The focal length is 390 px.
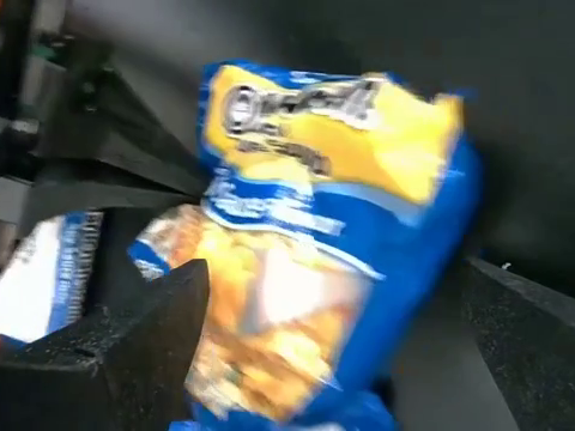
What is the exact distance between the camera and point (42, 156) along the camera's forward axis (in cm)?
15.3

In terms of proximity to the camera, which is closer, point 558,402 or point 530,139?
point 558,402

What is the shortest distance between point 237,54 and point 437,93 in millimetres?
100

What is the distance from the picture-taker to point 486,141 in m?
0.12

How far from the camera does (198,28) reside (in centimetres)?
20.5

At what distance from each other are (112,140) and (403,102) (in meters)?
0.11

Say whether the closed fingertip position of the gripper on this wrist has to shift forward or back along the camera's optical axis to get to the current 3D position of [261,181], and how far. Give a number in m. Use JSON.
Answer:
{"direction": "forward", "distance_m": 0.027}

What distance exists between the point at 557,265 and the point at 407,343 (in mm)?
55

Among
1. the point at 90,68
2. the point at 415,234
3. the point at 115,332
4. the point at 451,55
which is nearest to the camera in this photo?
the point at 115,332

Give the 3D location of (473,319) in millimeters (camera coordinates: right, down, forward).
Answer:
(47, 26, 96)

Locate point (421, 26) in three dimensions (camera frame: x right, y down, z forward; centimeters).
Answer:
(4.8, -6.8, 13.6)

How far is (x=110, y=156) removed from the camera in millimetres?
159

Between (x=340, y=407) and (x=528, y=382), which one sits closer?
(x=528, y=382)

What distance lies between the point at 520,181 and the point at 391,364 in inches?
3.04

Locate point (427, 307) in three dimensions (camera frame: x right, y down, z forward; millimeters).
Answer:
(49, 32, 133)

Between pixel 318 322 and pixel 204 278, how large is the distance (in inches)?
1.46

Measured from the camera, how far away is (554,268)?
0.11m

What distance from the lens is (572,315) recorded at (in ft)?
0.23

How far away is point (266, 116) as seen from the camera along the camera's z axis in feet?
0.46

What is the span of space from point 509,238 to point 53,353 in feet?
0.40

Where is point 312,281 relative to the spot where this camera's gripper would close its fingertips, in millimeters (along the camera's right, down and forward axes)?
(-8, 2, 9)

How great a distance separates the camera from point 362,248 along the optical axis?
4.45 inches

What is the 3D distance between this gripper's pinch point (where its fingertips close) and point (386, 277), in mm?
14

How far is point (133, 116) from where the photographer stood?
173 mm

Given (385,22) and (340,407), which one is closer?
(340,407)

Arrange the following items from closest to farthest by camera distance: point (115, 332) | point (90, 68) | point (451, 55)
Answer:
point (115, 332) → point (451, 55) → point (90, 68)

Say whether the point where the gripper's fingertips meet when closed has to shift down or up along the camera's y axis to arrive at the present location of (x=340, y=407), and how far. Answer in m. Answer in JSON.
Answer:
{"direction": "down", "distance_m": 0.044}
